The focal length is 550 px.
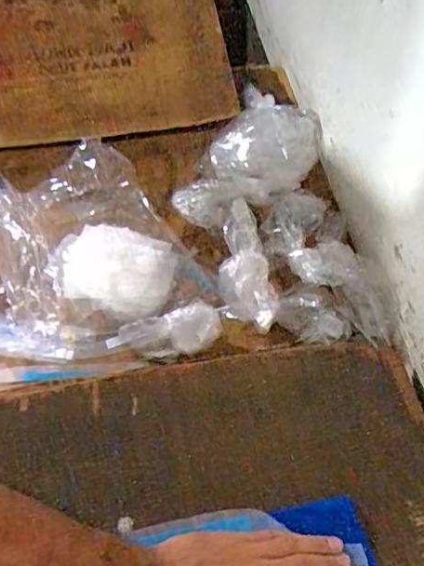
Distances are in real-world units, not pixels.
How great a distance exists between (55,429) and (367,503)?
30.2 centimetres

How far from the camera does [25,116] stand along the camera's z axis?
0.772 metres

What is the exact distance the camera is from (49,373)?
608mm

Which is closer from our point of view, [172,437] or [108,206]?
[172,437]

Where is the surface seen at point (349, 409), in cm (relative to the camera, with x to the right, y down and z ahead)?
(13.8, 12.7, 53.8)

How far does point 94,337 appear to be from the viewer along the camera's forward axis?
0.619 metres

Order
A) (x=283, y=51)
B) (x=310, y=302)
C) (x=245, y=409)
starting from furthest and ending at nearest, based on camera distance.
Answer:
(x=283, y=51), (x=310, y=302), (x=245, y=409)

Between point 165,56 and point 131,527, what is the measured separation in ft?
2.112

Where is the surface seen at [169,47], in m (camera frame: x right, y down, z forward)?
(-0.060, -0.342, 0.829)

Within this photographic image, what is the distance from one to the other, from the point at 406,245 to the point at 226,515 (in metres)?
0.315

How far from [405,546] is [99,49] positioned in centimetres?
72.3

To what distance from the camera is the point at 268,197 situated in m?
0.696

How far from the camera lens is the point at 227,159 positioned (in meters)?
0.713

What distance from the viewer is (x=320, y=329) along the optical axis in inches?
24.77

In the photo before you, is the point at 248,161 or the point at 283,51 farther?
the point at 283,51

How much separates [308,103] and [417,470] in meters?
0.498

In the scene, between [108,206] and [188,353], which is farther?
[108,206]

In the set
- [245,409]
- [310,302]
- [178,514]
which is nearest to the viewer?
[178,514]

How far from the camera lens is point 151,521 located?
0.480m

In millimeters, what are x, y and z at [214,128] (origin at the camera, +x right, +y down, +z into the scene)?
(4, -208, 757)

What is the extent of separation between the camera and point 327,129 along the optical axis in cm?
73.4

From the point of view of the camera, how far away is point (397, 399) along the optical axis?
21.34 inches

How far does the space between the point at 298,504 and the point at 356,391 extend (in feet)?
0.427
